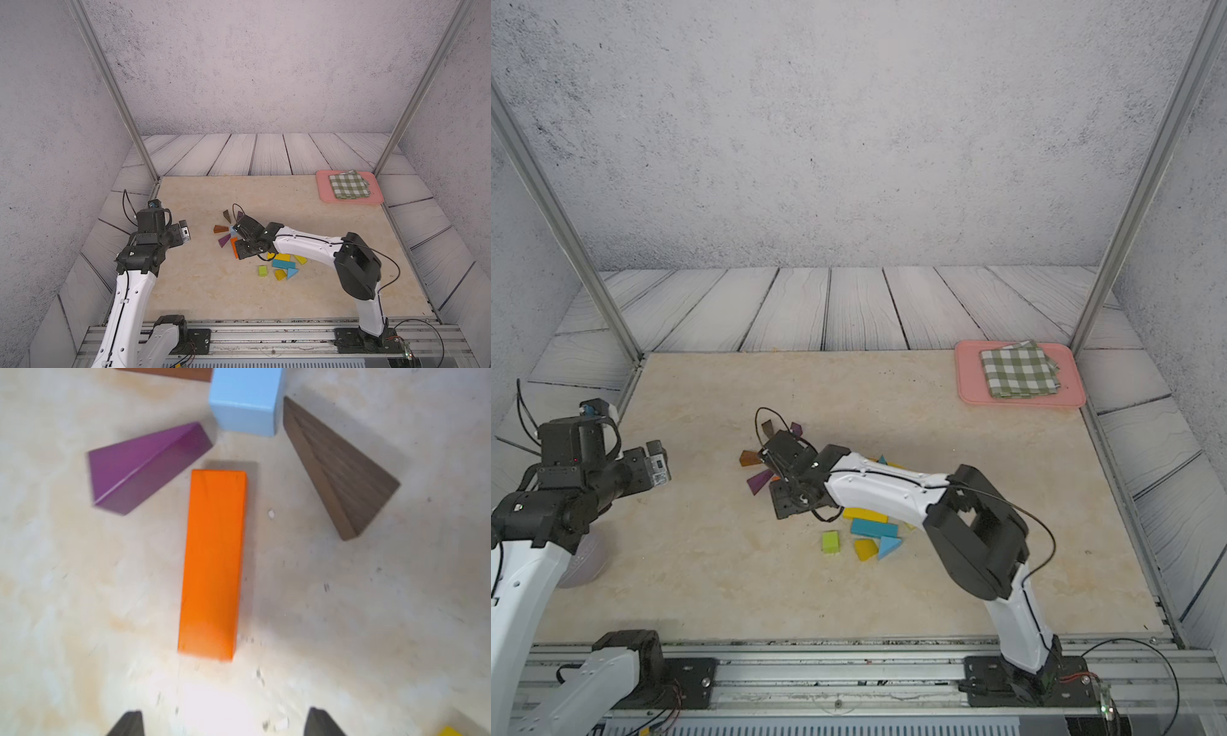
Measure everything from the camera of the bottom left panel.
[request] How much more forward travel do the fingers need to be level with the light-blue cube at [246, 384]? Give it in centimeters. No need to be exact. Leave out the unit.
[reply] 8
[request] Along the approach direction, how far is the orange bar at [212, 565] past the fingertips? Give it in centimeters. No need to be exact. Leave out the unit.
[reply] 6
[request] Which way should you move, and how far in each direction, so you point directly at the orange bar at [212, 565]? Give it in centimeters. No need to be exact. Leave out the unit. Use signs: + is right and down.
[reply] [-1, -2]
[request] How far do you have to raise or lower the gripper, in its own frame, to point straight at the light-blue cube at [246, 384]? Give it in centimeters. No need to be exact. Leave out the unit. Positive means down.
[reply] -9
